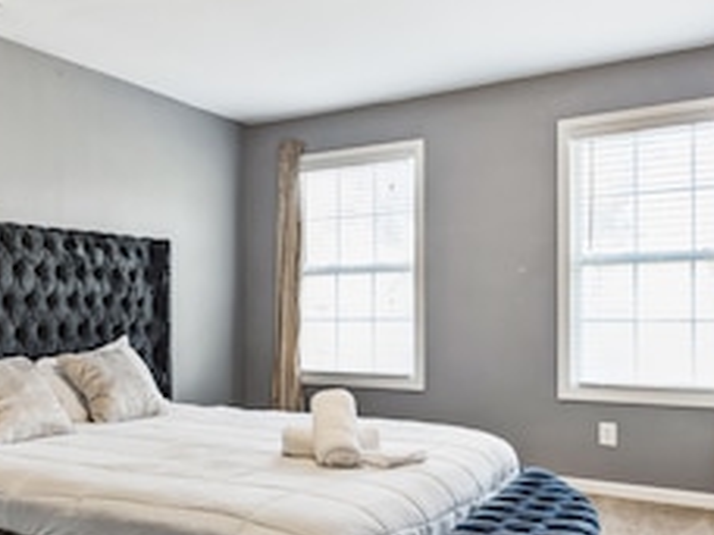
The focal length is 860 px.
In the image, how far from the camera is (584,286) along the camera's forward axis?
533 cm

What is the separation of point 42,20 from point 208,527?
9.48 feet

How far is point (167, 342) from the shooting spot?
5.00 metres

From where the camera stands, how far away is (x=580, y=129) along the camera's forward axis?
211 inches

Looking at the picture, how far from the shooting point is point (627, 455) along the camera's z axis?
204 inches

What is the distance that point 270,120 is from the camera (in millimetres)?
6225

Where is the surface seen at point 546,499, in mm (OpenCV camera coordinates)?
(611, 813, 3185)

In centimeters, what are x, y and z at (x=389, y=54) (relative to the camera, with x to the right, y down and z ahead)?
(11, -114, 491)

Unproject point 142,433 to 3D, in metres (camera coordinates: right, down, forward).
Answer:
(-0.90, 0.69, 3.44)

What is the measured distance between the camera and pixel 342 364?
5942mm

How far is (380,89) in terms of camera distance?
559 cm

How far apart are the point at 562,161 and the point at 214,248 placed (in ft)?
7.34

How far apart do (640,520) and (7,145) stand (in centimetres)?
368

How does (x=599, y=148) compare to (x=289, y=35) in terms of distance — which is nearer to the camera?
(x=289, y=35)

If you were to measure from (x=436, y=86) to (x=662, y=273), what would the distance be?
167 centimetres

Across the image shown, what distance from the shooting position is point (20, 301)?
3964 millimetres

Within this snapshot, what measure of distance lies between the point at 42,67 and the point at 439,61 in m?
2.20

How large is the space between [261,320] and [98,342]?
1.84 m

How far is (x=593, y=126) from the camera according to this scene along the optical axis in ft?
17.5
